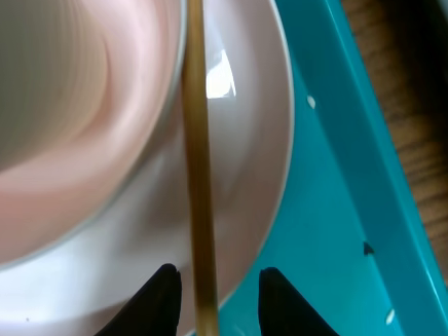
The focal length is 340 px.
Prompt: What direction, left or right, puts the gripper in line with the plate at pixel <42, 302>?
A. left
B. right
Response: A. left

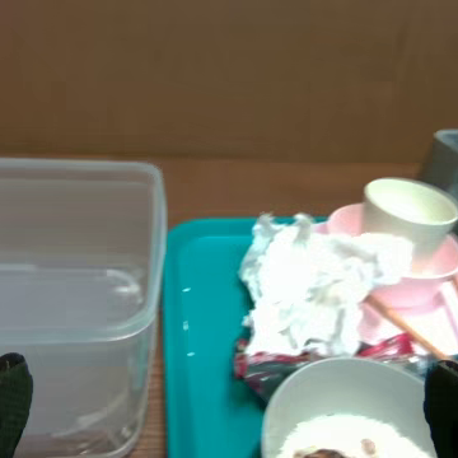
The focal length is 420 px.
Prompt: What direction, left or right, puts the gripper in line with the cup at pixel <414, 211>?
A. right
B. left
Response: A. right

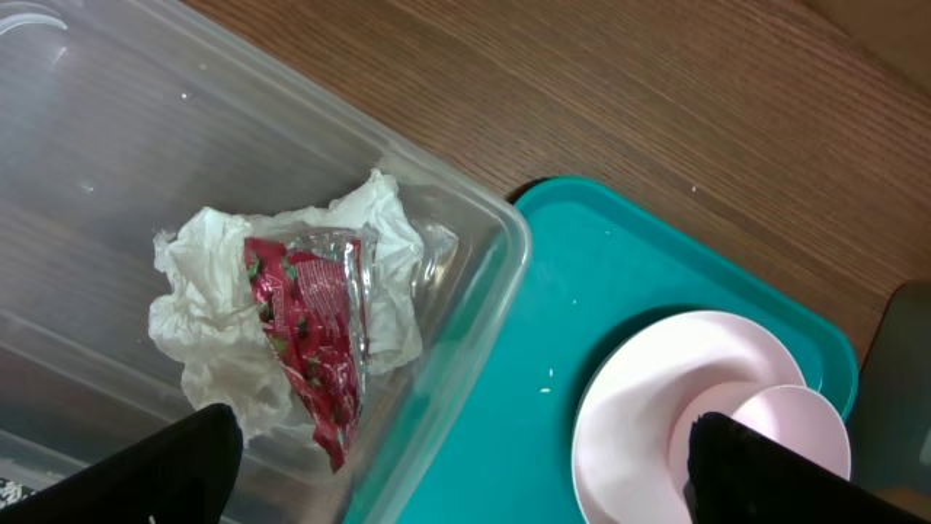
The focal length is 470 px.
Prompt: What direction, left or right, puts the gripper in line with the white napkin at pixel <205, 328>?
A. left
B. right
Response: A. left

